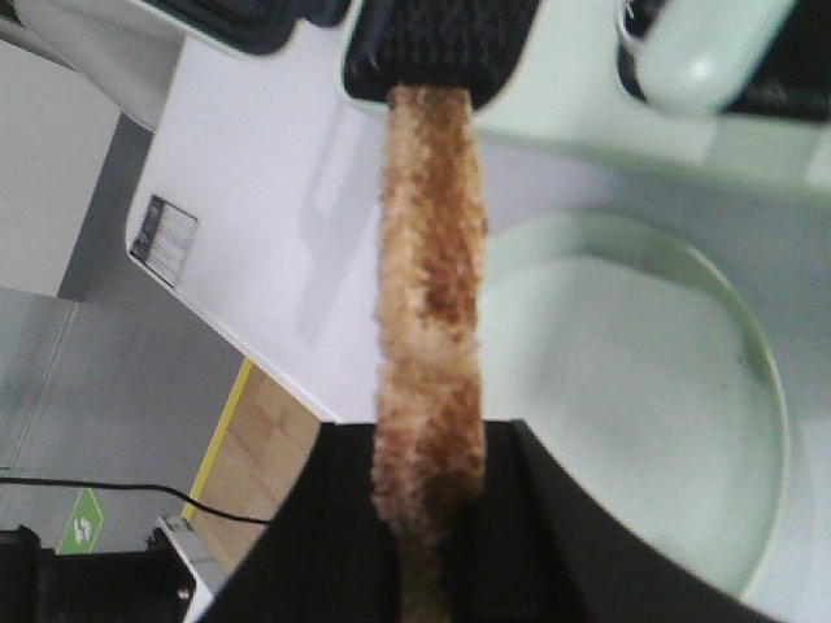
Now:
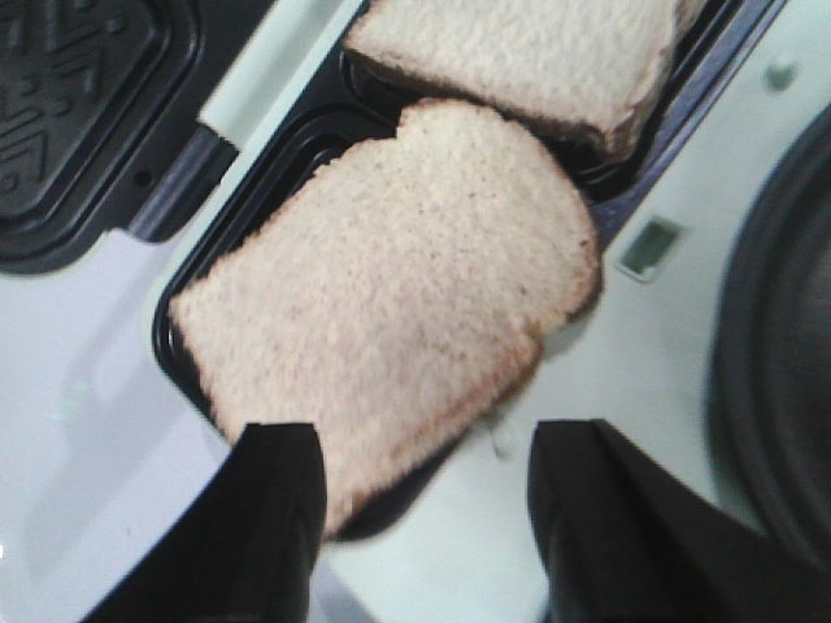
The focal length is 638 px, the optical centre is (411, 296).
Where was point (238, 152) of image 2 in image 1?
out of view
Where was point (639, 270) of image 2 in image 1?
out of view
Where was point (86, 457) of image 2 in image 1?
[324, 255]
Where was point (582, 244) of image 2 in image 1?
out of view
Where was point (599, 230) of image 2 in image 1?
out of view
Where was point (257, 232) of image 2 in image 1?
out of view
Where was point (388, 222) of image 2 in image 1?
out of view
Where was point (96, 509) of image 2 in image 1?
[338, 280]
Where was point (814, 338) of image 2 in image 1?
out of view
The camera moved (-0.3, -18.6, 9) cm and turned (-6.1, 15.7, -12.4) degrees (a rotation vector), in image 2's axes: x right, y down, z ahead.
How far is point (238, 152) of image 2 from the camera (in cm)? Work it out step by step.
Same point in image 1: out of view, so can't triangulate
Depth ~ 26.4 cm
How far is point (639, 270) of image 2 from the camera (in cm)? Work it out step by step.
Same point in image 1: out of view, so can't triangulate
Depth ~ 18.1 cm
